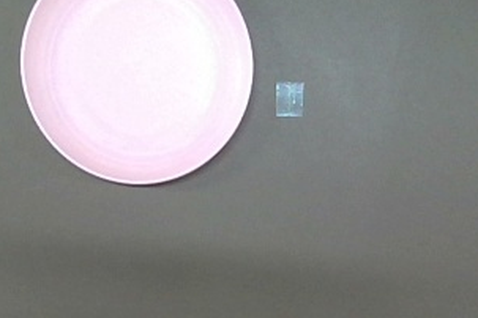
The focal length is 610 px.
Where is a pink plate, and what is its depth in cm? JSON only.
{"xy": [136, 62], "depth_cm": 53.7}
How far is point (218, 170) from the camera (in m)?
0.557
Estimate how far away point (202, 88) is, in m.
0.538
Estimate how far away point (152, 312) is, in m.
0.578
